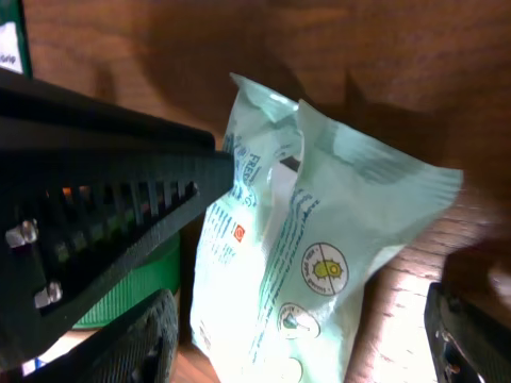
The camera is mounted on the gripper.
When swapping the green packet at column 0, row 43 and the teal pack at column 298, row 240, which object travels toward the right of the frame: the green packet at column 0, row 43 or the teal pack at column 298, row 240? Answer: the green packet
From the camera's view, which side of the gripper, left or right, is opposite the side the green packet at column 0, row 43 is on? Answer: right
